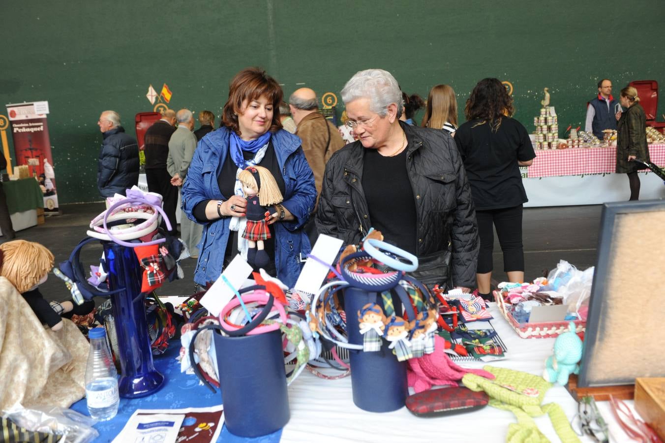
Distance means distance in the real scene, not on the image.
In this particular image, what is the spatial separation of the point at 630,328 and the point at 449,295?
0.74 m

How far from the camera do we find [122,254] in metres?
1.24

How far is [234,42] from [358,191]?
26.4 ft

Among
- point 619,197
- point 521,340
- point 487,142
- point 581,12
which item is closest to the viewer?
point 521,340

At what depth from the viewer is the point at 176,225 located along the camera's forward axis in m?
6.44

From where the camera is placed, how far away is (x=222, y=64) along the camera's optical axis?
9.13 m

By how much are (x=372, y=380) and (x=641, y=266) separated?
590 millimetres

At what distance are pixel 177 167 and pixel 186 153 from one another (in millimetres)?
224

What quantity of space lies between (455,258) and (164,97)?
842 cm

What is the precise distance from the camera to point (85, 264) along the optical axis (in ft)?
16.5

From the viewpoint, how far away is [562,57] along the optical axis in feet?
28.0

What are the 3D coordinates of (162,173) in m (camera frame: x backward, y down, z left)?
(-6.14, -0.58, 2.04)

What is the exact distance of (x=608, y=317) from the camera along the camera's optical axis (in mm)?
1050

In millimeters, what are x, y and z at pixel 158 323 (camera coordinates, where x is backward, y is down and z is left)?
(-1464, 290, 496)

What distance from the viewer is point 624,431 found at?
1.01m

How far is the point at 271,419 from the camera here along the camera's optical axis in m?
1.07

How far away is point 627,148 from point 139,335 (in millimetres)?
6036

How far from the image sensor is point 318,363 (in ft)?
4.37

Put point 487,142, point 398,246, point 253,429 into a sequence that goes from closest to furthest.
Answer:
point 253,429 < point 398,246 < point 487,142

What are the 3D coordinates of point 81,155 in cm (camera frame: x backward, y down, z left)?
(-959, -124, 468)

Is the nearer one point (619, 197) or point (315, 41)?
point (619, 197)

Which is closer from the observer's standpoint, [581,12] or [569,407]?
[569,407]

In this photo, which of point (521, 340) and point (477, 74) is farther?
point (477, 74)
